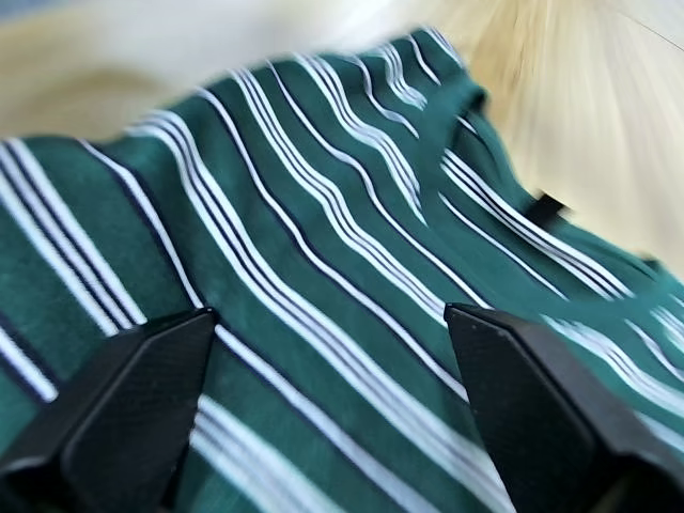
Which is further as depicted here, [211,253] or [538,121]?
[538,121]

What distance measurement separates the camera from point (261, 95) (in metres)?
0.132

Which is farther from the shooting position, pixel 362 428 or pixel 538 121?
pixel 538 121

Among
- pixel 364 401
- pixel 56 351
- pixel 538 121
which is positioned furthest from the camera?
pixel 538 121

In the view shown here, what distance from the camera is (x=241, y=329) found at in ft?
0.305

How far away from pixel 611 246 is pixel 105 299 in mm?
218

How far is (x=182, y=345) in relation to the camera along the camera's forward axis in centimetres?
7.8

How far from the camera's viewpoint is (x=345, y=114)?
0.504ft

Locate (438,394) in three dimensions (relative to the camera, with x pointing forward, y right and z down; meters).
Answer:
(0.103, 0.031, 0.038)

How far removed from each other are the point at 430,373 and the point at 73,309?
0.100m

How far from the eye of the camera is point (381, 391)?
0.335 feet

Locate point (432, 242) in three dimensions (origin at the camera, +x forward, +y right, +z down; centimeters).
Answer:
(13.8, 3.8, -1.4)

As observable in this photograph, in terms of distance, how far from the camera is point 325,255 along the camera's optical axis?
0.359 feet

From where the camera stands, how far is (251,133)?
4.88 inches

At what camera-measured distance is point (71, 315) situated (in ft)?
0.262

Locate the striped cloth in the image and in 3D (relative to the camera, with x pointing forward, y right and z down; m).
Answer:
(322, 245), at (0.112, -0.007, -0.010)

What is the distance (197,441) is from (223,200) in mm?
71
